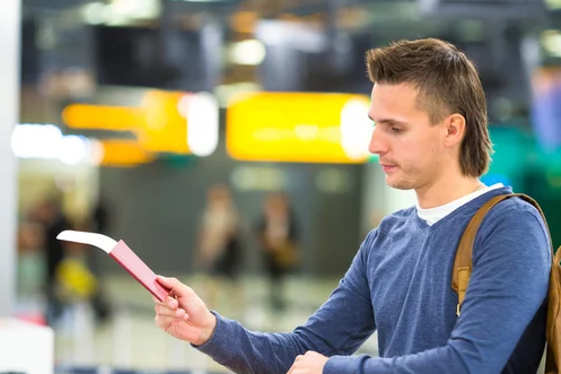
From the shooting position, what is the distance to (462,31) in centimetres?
2095

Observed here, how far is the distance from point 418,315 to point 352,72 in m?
11.6

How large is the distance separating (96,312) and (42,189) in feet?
48.4

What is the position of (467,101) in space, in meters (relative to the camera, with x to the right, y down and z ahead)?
(0.40, -0.19, 2.60)

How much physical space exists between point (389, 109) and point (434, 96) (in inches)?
3.8

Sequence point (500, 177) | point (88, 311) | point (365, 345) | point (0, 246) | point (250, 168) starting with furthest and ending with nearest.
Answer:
point (250, 168) → point (500, 177) → point (88, 311) → point (365, 345) → point (0, 246)

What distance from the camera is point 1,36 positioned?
20.4ft

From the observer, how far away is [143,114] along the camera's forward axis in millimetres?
23026

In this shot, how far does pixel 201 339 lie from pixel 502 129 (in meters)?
25.3

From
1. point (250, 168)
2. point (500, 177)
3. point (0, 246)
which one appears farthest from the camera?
point (250, 168)

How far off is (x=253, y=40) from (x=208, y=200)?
1449 cm

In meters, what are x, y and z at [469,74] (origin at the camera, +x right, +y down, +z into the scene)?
(0.41, -0.24, 2.60)

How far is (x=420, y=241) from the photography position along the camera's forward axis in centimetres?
264

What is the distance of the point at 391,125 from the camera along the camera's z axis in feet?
8.52

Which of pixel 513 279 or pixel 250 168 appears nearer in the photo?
pixel 513 279

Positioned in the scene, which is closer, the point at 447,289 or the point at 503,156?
the point at 447,289

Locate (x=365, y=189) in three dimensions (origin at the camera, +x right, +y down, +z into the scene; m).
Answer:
(2.49, 0.07, 35.51)

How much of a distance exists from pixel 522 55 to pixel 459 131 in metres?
15.3

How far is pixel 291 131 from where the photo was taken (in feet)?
52.9

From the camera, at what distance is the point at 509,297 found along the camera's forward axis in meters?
2.36

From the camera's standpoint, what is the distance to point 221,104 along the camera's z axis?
3261cm

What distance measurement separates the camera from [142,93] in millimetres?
25373

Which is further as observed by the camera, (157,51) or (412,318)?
(157,51)
